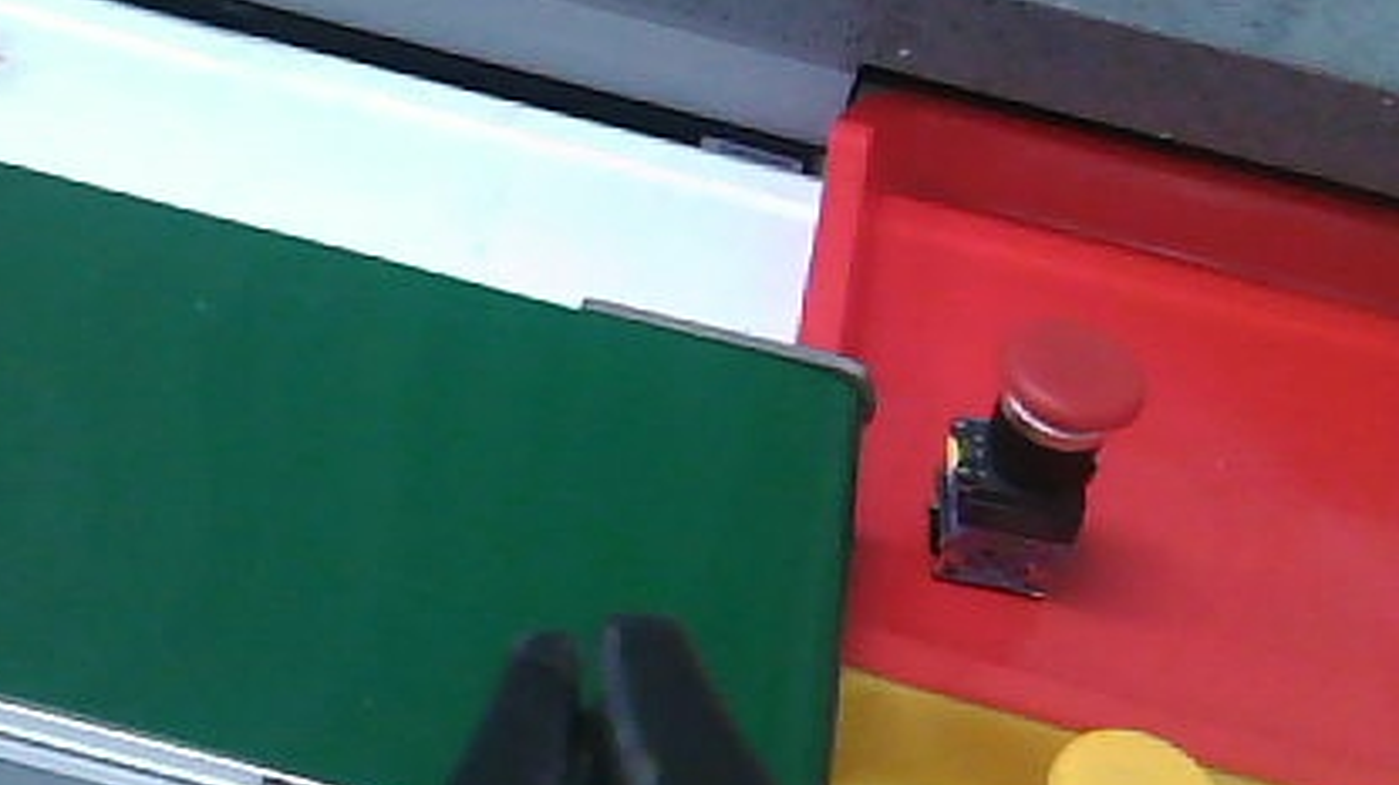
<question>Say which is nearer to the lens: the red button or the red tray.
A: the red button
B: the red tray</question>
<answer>A: the red button</answer>
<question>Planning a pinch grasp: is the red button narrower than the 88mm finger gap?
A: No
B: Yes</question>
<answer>B: Yes</answer>
